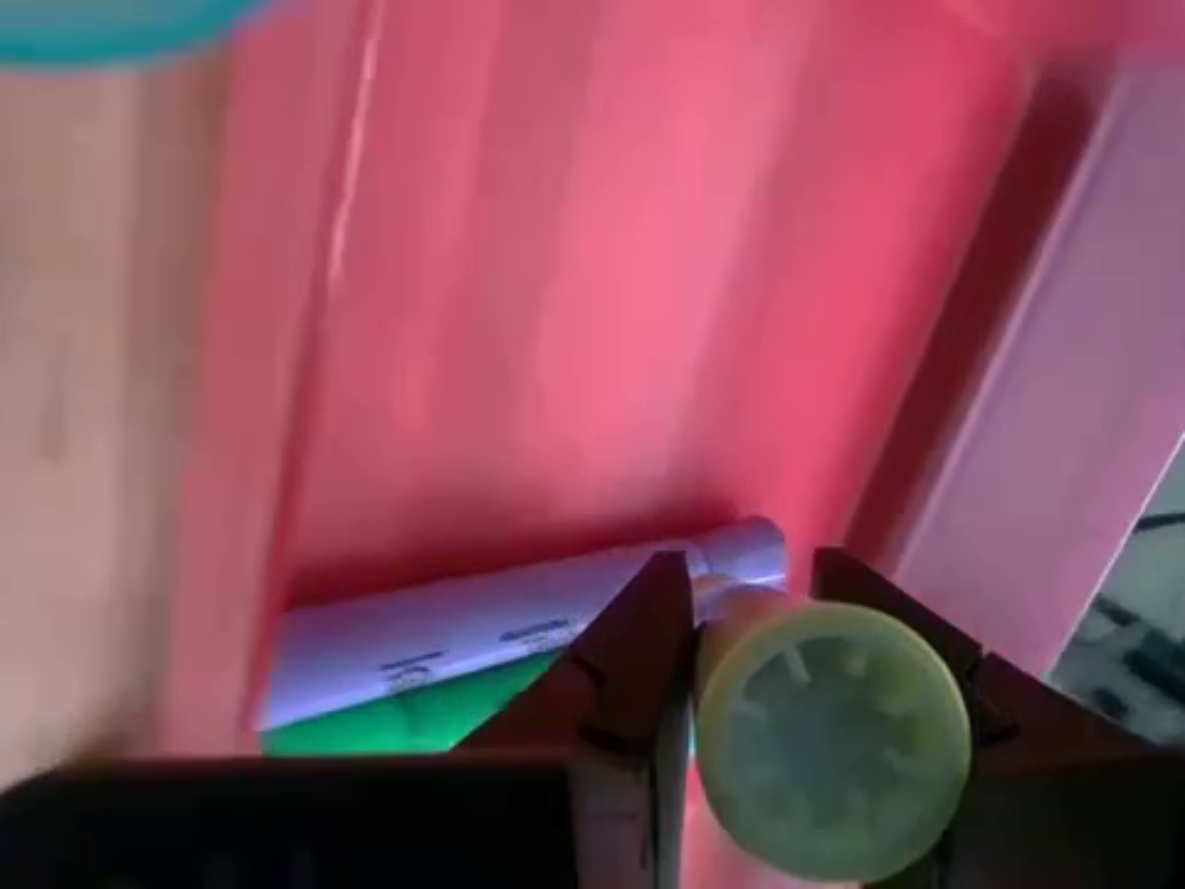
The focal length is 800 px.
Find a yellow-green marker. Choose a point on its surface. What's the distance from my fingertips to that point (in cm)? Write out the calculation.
Where the fingertips would meet: pixel (758, 581), depth ≈ 10.9 cm
Yellow-green marker: pixel (830, 724), depth ≈ 6.2 cm
Ahead = object depth - fingertip depth = 6.2 - 10.9 = -4.7 cm
Right of the fingertips ≈ 0.1 cm
Down from the fingertips ≈ 0.3 cm
Total distance = √(ahead² + right² + down²) = √((-4.7)² + 0.1² + 0.3²) = 4.7 cm
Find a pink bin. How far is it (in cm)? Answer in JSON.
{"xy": [692, 272], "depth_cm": 15.3}
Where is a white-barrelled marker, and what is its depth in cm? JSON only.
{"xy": [524, 616], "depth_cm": 14.9}
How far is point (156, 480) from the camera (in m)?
0.112
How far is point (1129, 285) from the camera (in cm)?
18.4
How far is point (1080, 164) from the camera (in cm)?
18.7
